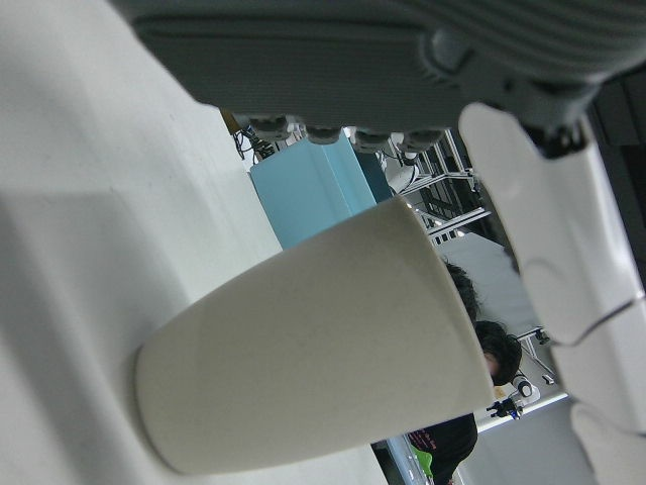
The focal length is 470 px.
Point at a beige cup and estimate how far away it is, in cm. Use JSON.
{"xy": [339, 346], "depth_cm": 12.9}
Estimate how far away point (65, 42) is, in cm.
21.4
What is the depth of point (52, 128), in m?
0.176
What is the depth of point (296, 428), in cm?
13.5
